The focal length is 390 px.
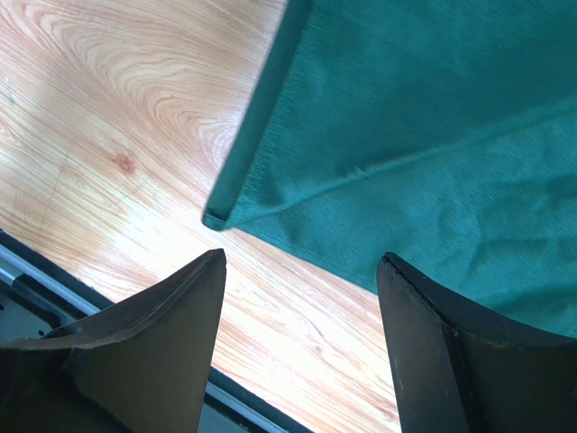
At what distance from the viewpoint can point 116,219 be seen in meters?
0.28

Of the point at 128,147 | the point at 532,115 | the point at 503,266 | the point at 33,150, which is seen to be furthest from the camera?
the point at 33,150

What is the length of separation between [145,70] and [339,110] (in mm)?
119

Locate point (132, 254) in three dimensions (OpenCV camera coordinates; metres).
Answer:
(-0.115, 0.028, 0.290)

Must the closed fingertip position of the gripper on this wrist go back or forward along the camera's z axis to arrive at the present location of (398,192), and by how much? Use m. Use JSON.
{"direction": "forward", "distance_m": 0.072}

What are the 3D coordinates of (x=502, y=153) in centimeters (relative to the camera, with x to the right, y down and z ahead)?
(11.3, -3.3, 20.0)

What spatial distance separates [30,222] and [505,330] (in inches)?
13.11

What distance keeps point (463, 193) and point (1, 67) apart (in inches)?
11.88

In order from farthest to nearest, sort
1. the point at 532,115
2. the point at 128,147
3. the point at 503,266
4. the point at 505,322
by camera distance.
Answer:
the point at 128,147 → the point at 503,266 → the point at 532,115 → the point at 505,322

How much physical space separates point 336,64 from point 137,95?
0.12m

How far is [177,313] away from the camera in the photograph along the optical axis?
95 millimetres

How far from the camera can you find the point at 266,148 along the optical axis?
232 mm

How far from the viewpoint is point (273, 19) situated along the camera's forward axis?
204 mm

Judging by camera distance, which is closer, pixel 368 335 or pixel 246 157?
pixel 246 157

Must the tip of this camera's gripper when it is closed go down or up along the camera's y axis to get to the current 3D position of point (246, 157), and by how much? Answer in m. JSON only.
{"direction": "up", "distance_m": 0.053}

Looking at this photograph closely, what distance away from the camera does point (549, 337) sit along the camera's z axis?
6.6cm

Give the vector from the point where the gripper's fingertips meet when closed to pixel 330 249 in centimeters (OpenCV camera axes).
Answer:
(2.3, 0.4, 9.7)

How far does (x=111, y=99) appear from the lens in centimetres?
24.6

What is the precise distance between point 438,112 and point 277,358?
0.673ft

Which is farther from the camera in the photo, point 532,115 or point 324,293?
point 324,293

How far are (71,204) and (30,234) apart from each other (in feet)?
0.17

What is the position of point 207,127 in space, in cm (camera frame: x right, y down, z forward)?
(-4.9, -5.4, 23.7)

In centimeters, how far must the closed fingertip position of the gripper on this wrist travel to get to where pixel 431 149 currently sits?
10.9

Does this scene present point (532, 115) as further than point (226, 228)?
No

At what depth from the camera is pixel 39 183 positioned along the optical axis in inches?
11.28

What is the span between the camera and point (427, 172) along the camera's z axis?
8.41 inches

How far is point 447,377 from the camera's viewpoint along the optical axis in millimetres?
75
